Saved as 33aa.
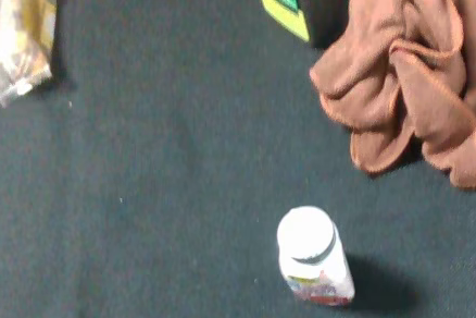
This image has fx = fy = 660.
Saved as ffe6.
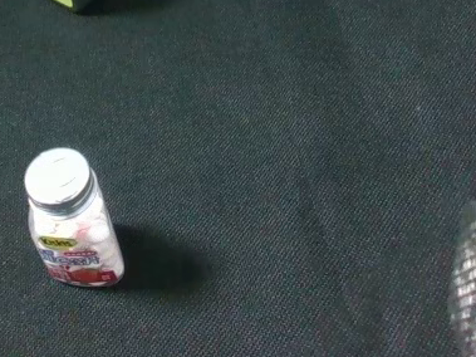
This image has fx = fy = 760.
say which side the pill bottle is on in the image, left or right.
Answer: Left
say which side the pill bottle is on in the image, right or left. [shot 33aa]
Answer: Right
